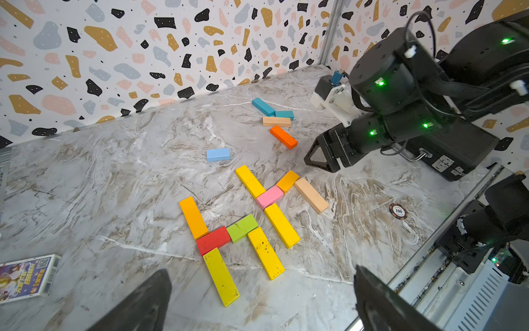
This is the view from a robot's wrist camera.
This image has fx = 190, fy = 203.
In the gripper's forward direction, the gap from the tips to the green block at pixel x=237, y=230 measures 22 cm.
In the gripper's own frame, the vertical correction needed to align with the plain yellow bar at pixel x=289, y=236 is 19 cm down.
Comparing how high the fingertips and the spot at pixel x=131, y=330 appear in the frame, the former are higher.
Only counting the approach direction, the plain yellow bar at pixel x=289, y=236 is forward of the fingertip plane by 21 cm.
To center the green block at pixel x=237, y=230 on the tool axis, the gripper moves 5 cm left and 18 cm down.
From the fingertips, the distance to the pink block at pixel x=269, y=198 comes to 32 cm.
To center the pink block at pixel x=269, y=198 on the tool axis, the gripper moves 2 cm right and 15 cm down.
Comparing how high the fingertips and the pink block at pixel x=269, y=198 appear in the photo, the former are lower.
